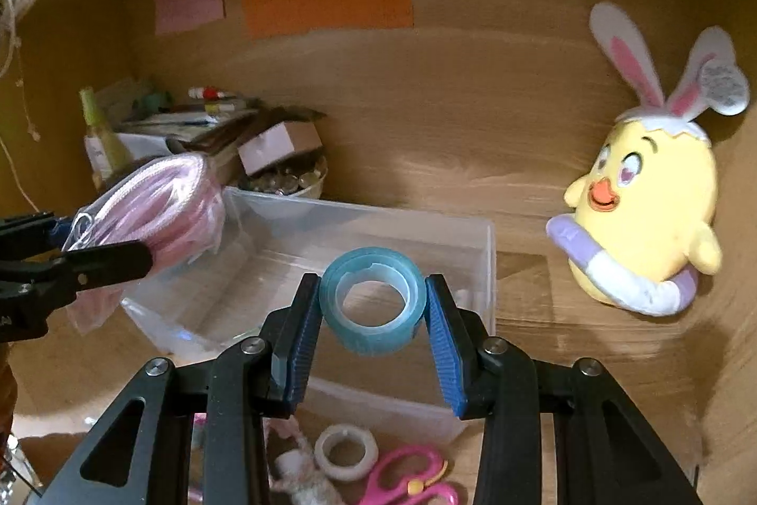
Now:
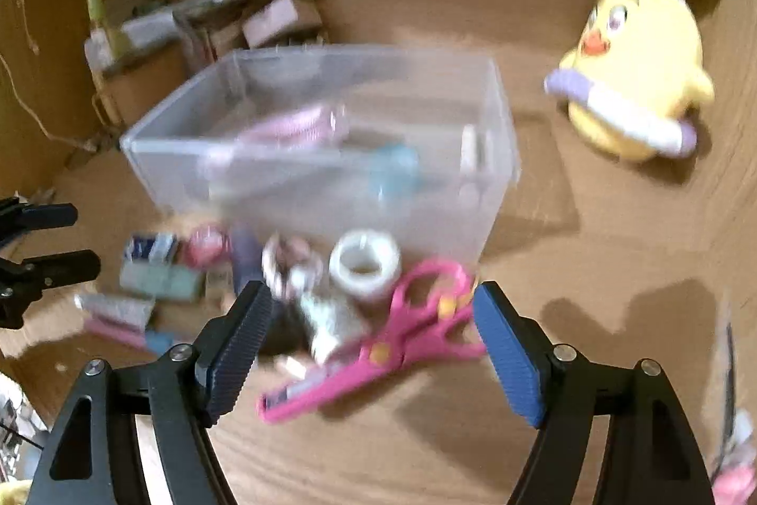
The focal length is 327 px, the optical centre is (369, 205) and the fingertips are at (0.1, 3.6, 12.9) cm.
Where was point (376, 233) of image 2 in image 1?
[357, 428]
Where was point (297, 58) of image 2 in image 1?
[289, 202]
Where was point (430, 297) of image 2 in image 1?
[400, 482]
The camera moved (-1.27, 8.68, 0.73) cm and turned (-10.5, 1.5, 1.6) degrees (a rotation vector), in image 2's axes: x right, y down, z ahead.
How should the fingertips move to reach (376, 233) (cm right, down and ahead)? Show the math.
Same point in image 1: (357, 428)
Lens distortion: too large to triangulate
Estimated depth ~ 18.9 cm
Right of the camera = (x - centre x) * depth / focal length = (376 - 369) * 18.9 / 327 = 0.4 cm
Down from the camera = (y - centre y) * depth / focal length = (233 - 205) * 18.9 / 327 = 1.6 cm
Offset = (right, down, depth) - fingertips = (0.4, 1.6, 18.9) - (0.1, 3.6, 12.9) = (0.3, -2.0, 6.0) cm
Would the fingertips close on that exact spot? no
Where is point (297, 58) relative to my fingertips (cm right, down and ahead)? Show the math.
Same point in image 1: (289, 202)
Lens distortion: too large to triangulate
Estimated depth ~ 28.1 cm
Right of the camera ~ -6.8 cm
Down from the camera ~ -13.7 cm
Offset = (right, down, depth) - fingertips = (-6.8, -13.7, 28.1) - (0.1, 3.6, 12.9) = (-6.9, -17.3, 15.2) cm
Would the fingertips close on that exact spot? no
